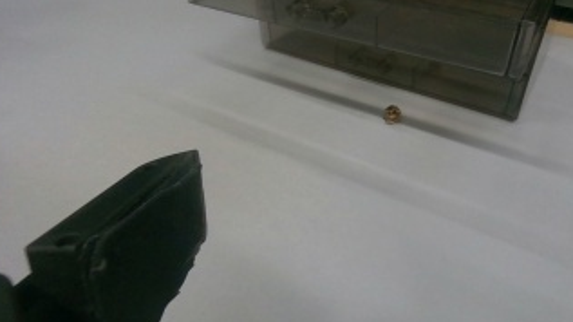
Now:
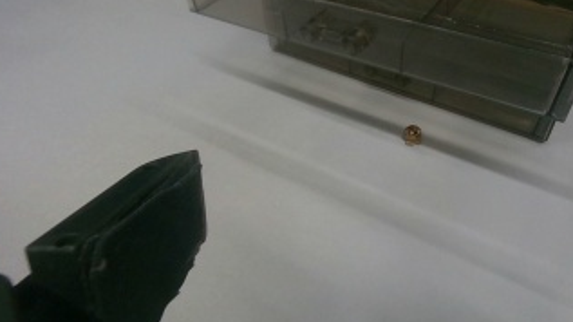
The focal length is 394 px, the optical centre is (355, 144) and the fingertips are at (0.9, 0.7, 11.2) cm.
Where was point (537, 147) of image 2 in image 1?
[509, 125]
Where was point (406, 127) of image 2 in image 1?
[386, 107]
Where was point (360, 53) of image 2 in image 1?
[339, 27]
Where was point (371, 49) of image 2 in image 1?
[349, 24]
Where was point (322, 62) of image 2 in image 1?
[310, 56]
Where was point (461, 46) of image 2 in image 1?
[427, 15]
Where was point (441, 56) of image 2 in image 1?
[411, 27]
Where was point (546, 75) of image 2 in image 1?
[503, 37]
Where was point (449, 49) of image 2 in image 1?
[417, 20]
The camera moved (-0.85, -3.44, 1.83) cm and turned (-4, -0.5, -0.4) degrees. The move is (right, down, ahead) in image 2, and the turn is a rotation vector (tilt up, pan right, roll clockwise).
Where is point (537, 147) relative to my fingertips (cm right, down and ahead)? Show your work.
In image 1: (509, 125)
Lens distortion: small
With the camera's turn undone = (509, 125) rotated by (4, 0.5, 0.4) degrees = (514, 98)
Parallax in y = 98 - 147 = -49 px
Pixels from centre = 98 - 144 = -46 px
Depth = (focal length * move down - pixels from centre * move ahead) / parallax = (394 * (-3.44) - (-46) * 1.83) / (-49) = (-1355.36 - (-84.18)) / (-49) = -1271.18 / (-49) = 25.9 cm
Right of the camera = (x - centre x) * depth / focal length = (537 - 355) * 25.9 / 394 = 12.0 cm
Down from the camera = (y - centre y) * depth / focal length = (147 - 144) * 25.9 / 394 = 0.2 cm
From the fingertips = (right, down, depth) - fingertips = (12.0, 0.2, 25.9) - (0.9, 0.7, 11.2) = (11.1, -0.5, 14.7) cm
If I closed now, would that point be between the fingertips? no
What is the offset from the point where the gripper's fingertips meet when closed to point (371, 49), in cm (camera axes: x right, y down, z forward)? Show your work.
In image 1: (349, 24)
Lens distortion: small
With the camera's turn undone = (349, 24) rotated by (4, 0.5, 0.4) degrees = (353, -7)
Parallax in y = -7 - 49 = -56 px
Pixels from centre = -7 - 144 = -151 px
Depth = (focal length * move down - pixels from centre * move ahead) / parallax = (394 * (-3.44) - (-151) * 1.83) / (-56) = (-1355.36 - (-276.33)) / (-56) = -1079.03 / (-56) = 19.3 cm
Right of the camera = (x - centre x) * depth / focal length = (371 - 355) * 19.3 / 394 = 0.8 cm
Down from the camera = (y - centre y) * depth / focal length = (49 - 144) * 19.3 / 394 = -4.7 cm
From the fingertips = (right, down, depth) - fingertips = (0.8, -4.7, 19.3) - (0.9, 0.7, 11.2) = (-0.1, -5.4, 8.1) cm
If I closed now, would that point be between the fingertips? no
